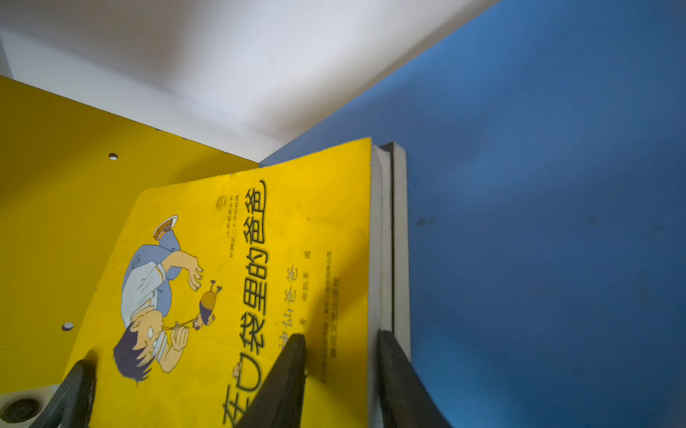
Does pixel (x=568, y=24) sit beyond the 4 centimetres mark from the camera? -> yes
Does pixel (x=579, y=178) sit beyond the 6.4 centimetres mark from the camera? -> yes
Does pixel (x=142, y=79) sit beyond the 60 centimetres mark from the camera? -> no
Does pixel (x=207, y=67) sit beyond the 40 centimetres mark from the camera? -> no
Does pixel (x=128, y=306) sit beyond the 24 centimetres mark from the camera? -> no
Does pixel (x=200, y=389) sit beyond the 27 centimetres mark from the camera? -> no
